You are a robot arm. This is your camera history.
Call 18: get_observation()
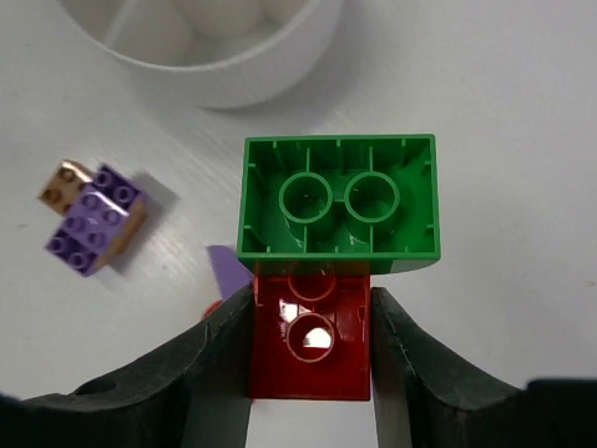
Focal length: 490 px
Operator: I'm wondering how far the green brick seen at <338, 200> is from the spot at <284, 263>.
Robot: 20 mm
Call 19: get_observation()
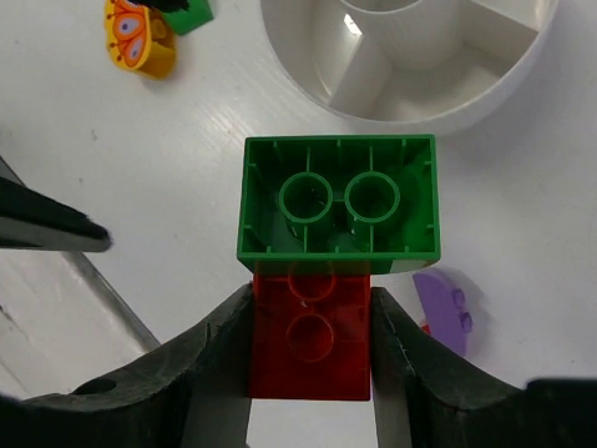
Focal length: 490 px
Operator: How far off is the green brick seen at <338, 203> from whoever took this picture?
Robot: 120 mm
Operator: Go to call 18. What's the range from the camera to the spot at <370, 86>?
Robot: 315 mm
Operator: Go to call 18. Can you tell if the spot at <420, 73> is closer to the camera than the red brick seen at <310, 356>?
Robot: nope
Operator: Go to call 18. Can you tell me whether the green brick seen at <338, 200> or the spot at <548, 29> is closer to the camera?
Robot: the green brick seen at <338, 200>
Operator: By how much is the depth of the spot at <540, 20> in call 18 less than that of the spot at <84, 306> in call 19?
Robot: 120 mm
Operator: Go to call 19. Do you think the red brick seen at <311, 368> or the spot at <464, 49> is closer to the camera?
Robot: the red brick seen at <311, 368>
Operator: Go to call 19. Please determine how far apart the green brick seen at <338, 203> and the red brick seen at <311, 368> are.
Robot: 43 mm
